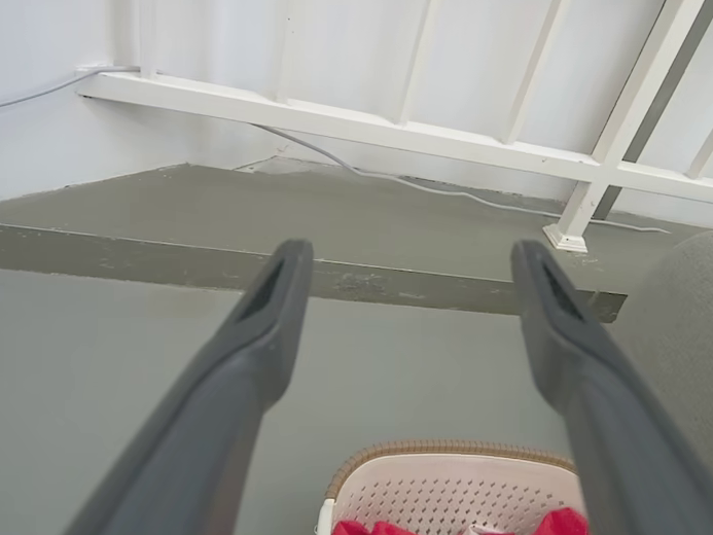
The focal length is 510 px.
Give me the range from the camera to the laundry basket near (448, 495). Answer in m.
around 0.505 metres
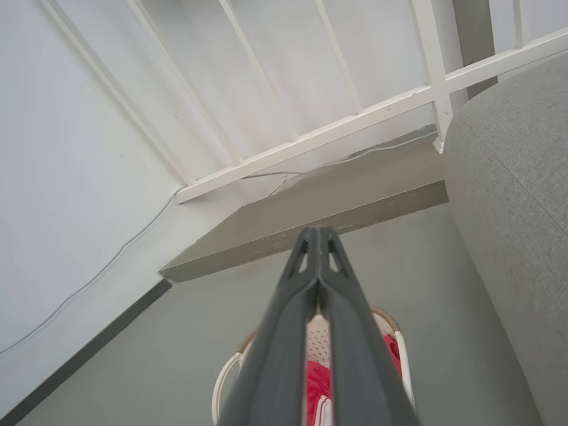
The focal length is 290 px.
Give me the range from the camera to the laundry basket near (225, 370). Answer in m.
around 0.458 metres
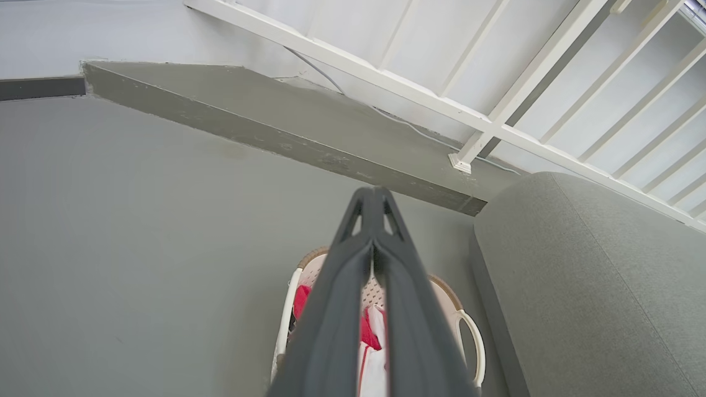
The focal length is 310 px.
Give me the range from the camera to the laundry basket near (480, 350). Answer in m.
around 0.429 metres
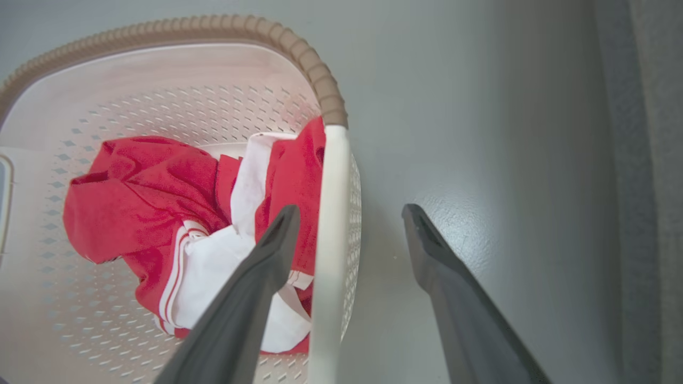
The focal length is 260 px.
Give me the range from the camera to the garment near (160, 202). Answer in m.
around 0.187 metres
